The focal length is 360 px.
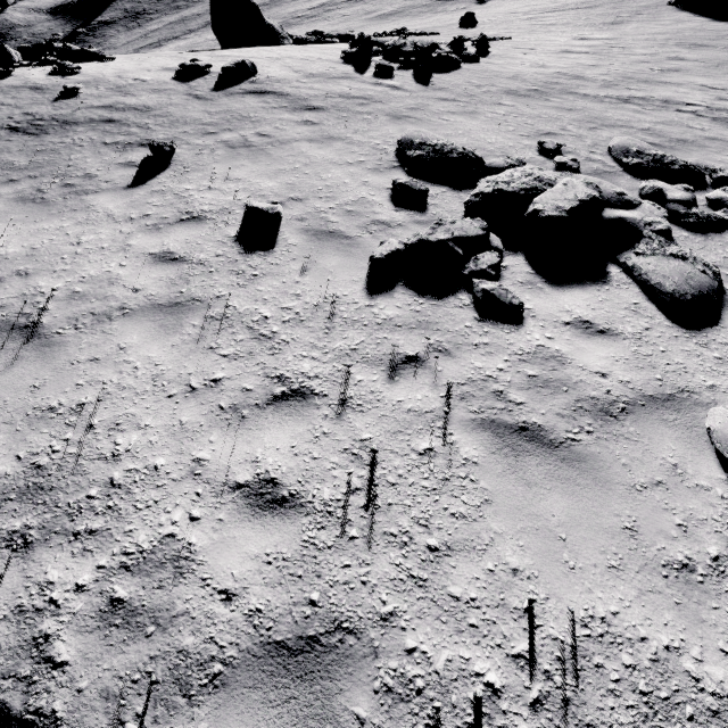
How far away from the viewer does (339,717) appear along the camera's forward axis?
7.61 feet

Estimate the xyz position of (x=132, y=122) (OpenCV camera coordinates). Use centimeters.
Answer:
(-587, -613, 923)

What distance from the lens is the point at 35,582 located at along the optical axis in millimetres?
2756

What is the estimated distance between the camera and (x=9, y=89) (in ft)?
36.5

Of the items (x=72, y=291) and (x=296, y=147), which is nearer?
(x=72, y=291)

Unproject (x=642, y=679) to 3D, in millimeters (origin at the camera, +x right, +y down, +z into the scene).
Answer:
(1901, 2158, 2488)

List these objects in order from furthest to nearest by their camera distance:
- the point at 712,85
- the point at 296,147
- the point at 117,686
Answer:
the point at 712,85
the point at 296,147
the point at 117,686

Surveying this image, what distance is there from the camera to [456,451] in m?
3.47

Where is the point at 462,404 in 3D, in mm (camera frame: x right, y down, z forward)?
(1031, 423, 3814)

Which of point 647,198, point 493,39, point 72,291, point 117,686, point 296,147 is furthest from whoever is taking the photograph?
point 493,39

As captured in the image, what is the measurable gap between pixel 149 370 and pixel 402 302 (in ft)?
10.3

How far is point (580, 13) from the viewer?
2203 centimetres

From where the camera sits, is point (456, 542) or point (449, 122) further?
point (449, 122)

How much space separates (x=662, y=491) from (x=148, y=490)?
4.59m

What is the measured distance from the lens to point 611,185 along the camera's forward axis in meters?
6.46

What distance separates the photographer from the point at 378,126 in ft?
29.3

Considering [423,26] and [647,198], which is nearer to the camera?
[647,198]

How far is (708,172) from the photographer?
7.71 m

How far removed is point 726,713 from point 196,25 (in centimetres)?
9579

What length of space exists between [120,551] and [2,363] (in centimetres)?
291

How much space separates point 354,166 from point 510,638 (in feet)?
25.4

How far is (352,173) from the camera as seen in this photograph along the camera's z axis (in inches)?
282

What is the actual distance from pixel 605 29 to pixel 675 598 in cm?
2600
